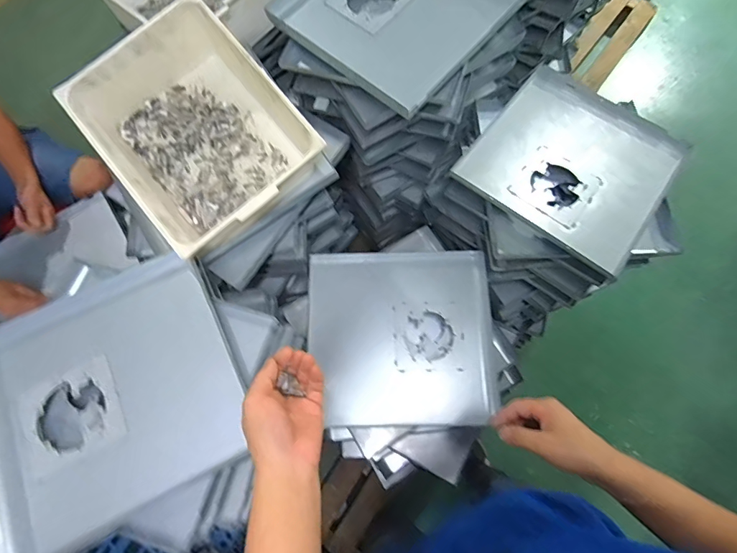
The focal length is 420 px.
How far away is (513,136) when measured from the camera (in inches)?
31.18

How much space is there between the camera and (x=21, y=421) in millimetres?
571

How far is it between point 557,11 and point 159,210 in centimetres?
111.2

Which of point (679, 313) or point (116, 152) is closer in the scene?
point (116, 152)

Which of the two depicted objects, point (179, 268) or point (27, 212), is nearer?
point (179, 268)

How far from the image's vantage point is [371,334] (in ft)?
2.632

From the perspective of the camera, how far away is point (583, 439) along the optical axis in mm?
474

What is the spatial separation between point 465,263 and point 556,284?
6.77 inches

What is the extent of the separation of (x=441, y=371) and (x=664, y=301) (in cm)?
101.0

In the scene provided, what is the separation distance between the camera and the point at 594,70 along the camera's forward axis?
5.101 ft

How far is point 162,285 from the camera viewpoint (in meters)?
0.632

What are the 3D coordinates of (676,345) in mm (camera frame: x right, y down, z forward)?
(984, 222, 1347)

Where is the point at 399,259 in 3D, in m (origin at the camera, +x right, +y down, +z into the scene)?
(0.061, -0.033, 0.819)

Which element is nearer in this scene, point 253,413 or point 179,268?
point 253,413

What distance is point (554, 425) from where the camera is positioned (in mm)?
488

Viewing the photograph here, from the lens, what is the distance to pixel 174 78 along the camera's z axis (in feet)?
2.512

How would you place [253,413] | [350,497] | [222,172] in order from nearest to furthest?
[253,413] < [222,172] < [350,497]

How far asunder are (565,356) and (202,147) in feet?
3.888

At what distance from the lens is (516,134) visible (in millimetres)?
795

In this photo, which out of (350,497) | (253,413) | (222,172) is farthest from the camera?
(350,497)

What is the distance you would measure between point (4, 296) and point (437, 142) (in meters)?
0.938

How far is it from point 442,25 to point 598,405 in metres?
1.154

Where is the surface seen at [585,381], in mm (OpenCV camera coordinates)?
(679, 329, 1317)
